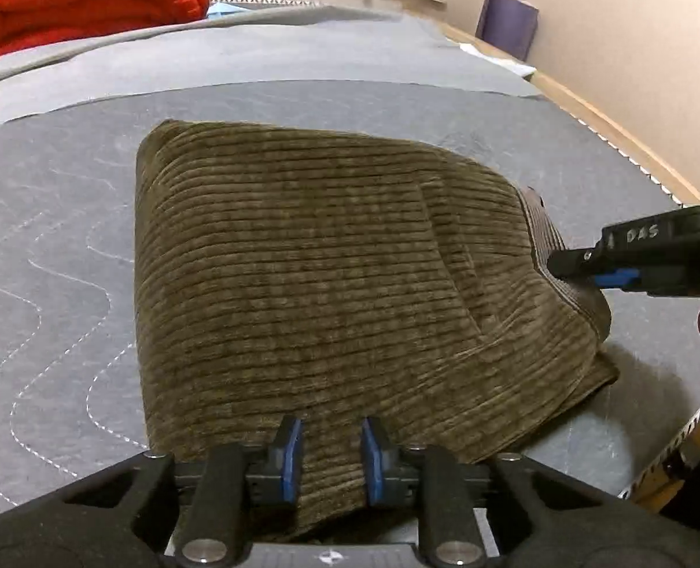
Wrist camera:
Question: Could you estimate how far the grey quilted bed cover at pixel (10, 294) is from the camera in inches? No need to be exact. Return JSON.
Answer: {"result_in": 9}

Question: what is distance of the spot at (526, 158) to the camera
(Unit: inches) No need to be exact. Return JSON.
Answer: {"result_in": 24}

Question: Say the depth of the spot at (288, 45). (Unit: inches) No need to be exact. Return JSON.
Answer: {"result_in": 30}

